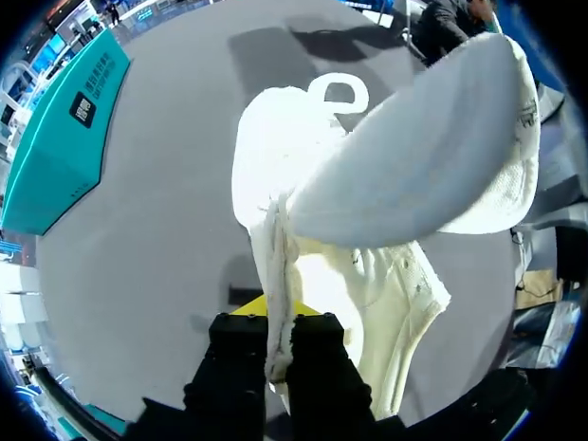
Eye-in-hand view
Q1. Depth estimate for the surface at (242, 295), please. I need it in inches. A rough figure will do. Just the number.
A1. 7

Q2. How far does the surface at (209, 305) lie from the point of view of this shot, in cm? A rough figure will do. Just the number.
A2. 17

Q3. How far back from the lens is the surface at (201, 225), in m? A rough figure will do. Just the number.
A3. 0.18

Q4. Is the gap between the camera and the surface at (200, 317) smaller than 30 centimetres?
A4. Yes.

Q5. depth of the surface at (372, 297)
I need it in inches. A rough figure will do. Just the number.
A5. 6

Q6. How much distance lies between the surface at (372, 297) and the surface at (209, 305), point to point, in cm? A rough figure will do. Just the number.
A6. 15

